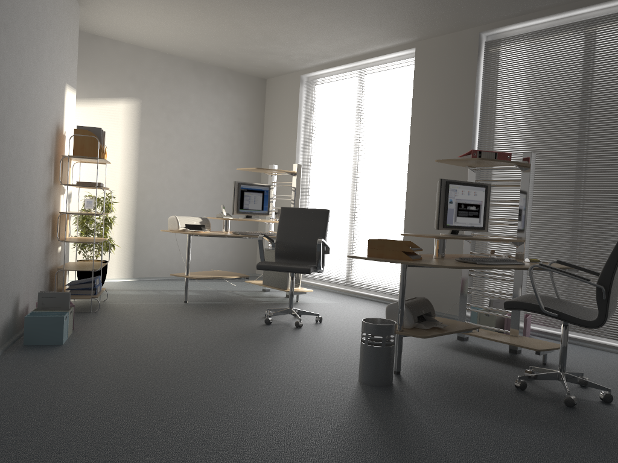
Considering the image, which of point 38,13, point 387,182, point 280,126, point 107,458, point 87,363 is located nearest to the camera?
point 107,458

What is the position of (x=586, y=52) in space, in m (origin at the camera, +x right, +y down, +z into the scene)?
(2.44, -1.57, 4.70)

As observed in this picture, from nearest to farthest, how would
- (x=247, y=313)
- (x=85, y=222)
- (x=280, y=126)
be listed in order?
(x=247, y=313) → (x=85, y=222) → (x=280, y=126)

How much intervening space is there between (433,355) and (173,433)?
2.22m

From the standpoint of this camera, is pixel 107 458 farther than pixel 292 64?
No

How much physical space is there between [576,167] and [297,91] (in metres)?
4.05

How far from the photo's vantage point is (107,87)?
21.5ft

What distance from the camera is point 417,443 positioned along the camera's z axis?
7.83 feet

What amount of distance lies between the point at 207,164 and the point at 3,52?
14.3 feet

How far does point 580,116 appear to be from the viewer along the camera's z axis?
472 cm

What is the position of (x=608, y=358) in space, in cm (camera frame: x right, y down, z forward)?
(235, 99, 419)

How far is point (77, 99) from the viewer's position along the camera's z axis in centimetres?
634

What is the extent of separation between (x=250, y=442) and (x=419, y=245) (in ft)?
13.1

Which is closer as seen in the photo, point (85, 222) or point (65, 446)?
point (65, 446)

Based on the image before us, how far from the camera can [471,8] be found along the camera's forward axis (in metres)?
4.99

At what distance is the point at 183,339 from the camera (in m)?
4.01

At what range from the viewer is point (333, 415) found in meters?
2.66

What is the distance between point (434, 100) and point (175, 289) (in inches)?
144

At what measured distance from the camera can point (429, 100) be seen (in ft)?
19.2

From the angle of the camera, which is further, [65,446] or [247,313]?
[247,313]

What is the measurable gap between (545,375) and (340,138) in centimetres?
443

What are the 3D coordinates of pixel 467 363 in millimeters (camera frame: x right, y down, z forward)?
(1120, 936, 3783)

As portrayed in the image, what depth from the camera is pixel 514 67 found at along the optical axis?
520cm
